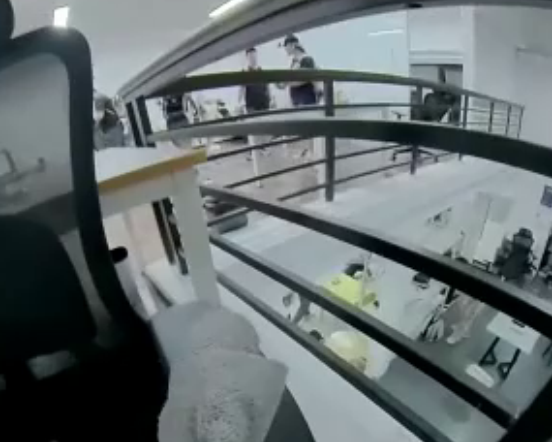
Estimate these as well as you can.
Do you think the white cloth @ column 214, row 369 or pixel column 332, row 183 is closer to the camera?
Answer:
the white cloth @ column 214, row 369
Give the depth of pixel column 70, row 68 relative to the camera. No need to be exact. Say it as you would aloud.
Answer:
thirty-four centimetres
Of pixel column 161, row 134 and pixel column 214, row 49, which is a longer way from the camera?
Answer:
pixel column 161, row 134
